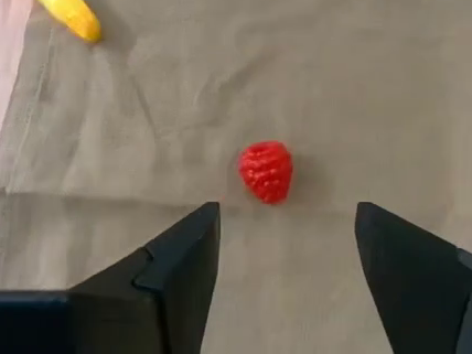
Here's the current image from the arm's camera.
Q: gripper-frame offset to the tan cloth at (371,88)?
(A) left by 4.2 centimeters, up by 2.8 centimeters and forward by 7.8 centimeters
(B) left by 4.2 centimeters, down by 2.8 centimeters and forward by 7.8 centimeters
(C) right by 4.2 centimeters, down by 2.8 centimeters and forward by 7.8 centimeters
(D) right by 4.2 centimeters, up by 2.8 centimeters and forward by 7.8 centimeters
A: D
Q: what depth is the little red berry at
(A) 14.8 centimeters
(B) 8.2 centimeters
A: A
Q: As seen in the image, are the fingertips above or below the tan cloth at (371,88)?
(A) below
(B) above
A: A
